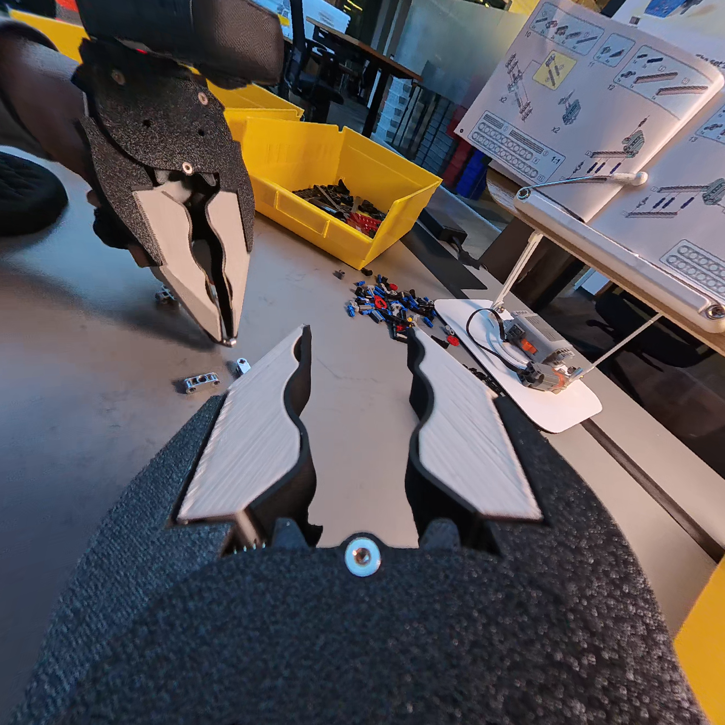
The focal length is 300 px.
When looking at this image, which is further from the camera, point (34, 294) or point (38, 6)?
point (38, 6)

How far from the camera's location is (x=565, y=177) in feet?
0.96

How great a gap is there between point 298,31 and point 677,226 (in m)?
3.57

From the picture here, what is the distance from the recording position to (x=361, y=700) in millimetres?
38

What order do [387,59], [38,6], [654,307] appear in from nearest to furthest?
[654,307]
[38,6]
[387,59]

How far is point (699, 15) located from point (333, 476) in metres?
0.49

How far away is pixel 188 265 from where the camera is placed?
198 millimetres

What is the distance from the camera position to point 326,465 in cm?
21.2

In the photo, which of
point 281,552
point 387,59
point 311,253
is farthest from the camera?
point 387,59

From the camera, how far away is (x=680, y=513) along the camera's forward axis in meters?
0.31

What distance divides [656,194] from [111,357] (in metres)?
0.45

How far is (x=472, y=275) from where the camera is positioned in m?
0.58

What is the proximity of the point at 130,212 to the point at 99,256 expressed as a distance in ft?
0.46

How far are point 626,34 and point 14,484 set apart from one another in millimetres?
531

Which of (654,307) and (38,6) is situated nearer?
(654,307)

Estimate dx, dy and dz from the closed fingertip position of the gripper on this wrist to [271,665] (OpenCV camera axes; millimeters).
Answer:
(-12, 55, -112)

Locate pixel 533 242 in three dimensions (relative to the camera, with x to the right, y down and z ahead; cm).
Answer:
(20.3, -14.2, 36.1)

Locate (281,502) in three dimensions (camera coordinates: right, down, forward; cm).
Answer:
(-1.8, 3.1, 6.7)

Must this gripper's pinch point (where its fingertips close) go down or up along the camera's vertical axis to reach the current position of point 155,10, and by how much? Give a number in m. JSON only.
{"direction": "up", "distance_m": 0.123}

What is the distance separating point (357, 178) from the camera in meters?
0.60

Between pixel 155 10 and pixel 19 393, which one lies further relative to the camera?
pixel 19 393

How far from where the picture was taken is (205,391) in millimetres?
217

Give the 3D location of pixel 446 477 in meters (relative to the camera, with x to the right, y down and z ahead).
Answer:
(0.019, 0.026, 0.069)

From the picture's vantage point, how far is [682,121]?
25.2cm

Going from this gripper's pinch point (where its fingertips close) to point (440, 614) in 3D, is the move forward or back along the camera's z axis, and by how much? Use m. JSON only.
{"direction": "back", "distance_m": 0.107}

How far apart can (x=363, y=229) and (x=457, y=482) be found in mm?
488

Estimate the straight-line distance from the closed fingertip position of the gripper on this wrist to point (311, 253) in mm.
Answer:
297
